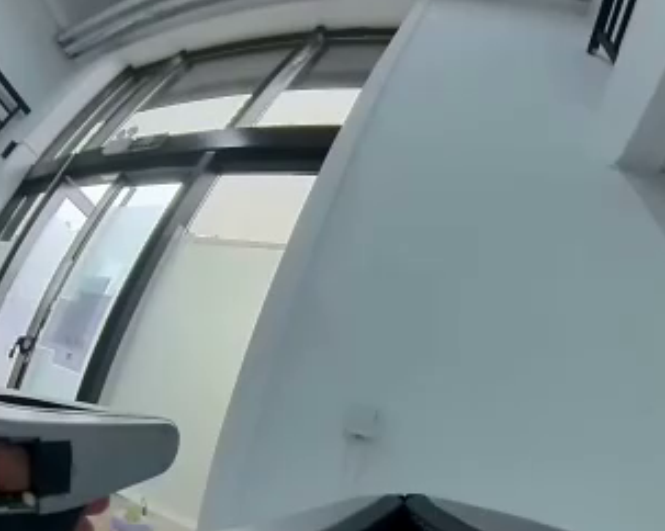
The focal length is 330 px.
[request] How much distance separates the camera from pixel [587, 231] (feet)? Answer in a sentence.
[reply] The camera depth at pixel [587, 231] is 3.1 feet.
[request] Camera distance of pixel [578, 389] (feet)? Answer in a sentence.
[reply] The z-distance from the camera to pixel [578, 389] is 2.2 feet.
[request] how far behind pixel [159, 411], depth-wise, is pixel [143, 123] (feet)? Answer in a sentence.
[reply] Depth-wise, pixel [143, 123] exceeds pixel [159, 411] by 5.4 feet.
[request] What distance separates pixel [369, 220] from the camera (feet)? Answer in a sentence.
[reply] The distance from the camera to pixel [369, 220] is 3.7 feet.
[request] Distance of pixel [363, 167] from the lens (feet)? Answer in a sentence.
[reply] Judging by eye, pixel [363, 167] is 4.3 feet from the camera.
[request] Depth to pixel [593, 99], please. Give it in feet. Answer in a sentence.
[reply] The z-distance from the camera to pixel [593, 99] is 4.5 feet.
[request] Kindly provide the distance between pixel [578, 389] and pixel [159, 411]. Give it in feet. Answer in a sentence.
[reply] Measured in 3D, the distance from pixel [578, 389] to pixel [159, 411] is 5.2 feet.
[request] Let me check the distance from pixel [369, 220] to pixel [143, 123]. Give it in feet. Answer in a sentence.
[reply] The distance of pixel [369, 220] from pixel [143, 123] is about 9.4 feet.
